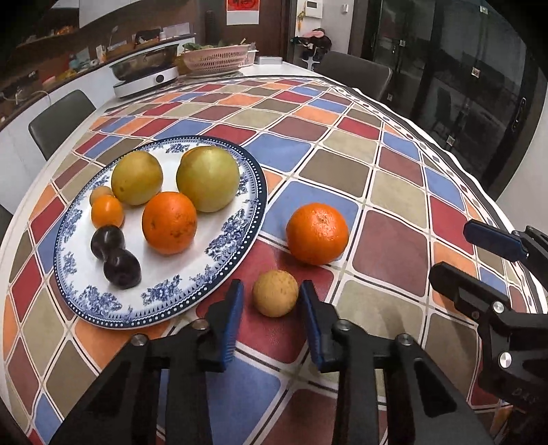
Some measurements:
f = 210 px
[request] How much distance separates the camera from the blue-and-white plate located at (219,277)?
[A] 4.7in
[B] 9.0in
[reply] [A] 4.7in
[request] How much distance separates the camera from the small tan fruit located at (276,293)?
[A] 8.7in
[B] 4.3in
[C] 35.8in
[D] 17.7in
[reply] [B] 4.3in
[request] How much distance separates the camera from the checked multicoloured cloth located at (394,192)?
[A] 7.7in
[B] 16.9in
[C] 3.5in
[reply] [A] 7.7in
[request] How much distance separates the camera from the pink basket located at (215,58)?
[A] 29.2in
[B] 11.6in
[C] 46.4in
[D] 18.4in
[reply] [D] 18.4in
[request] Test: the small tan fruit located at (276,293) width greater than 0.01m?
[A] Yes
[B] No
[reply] [A] Yes
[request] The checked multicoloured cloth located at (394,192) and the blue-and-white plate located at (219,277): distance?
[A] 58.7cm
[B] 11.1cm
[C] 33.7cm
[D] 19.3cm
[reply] [D] 19.3cm
